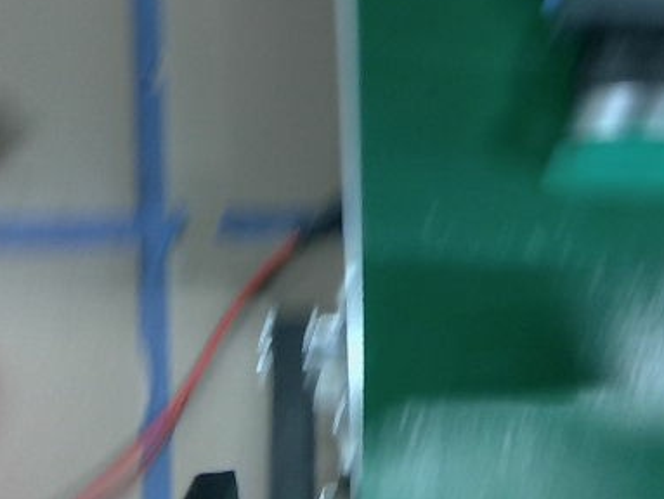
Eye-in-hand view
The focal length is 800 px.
From the viewpoint of this photo, pixel [635, 97] is 17.7cm away.
The distance from pixel [288, 354] to pixel [631, 239] is 9.7cm.
The estimated distance from pixel [110, 6] to pixel [120, 295] is 9.5cm.
Measured from the camera, pixel [631, 239] is 18.4cm away.
